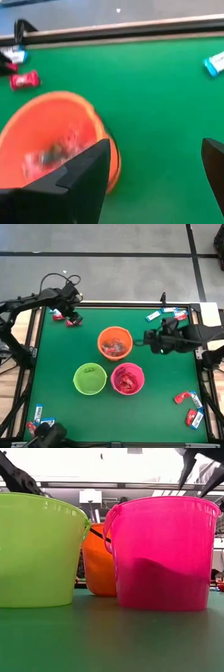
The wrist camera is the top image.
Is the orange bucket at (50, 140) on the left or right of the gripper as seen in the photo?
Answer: Left
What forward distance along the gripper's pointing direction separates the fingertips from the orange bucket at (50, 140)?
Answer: 19.9cm
